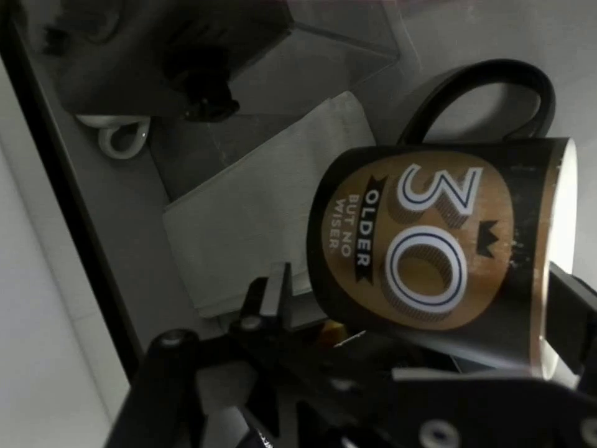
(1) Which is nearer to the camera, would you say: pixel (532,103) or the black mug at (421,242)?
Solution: The black mug at (421,242).
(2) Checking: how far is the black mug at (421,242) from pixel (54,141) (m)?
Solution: 0.288 m.
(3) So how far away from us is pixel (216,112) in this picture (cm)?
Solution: 14.6 cm.
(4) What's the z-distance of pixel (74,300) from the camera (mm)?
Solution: 160 mm.
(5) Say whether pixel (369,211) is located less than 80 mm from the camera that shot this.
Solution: No.
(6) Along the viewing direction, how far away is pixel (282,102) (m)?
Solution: 0.218 m.
